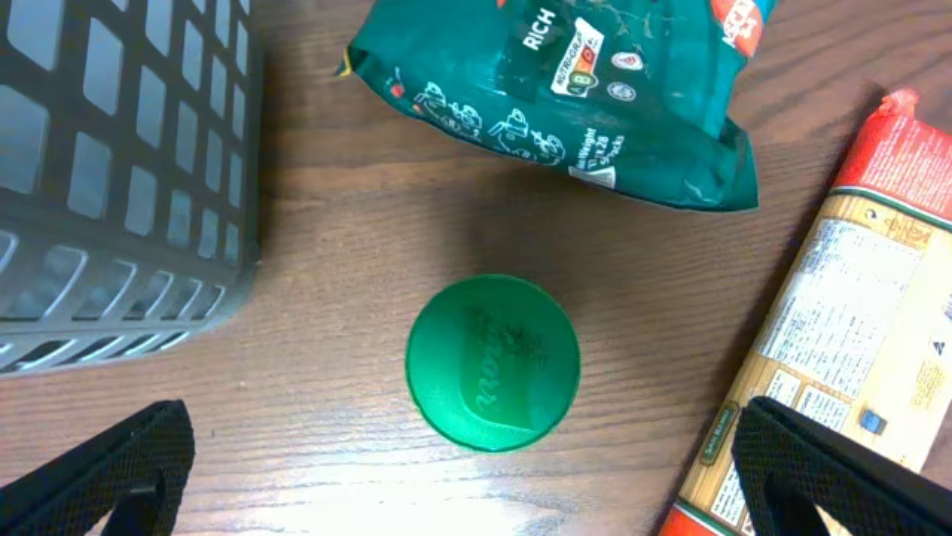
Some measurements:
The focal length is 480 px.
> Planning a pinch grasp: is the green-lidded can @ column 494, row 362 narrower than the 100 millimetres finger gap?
yes
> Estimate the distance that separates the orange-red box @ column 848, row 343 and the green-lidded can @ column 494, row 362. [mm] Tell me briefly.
Close to 178 millimetres.
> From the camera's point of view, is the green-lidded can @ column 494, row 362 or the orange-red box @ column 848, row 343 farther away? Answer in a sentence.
The farther one is the orange-red box.
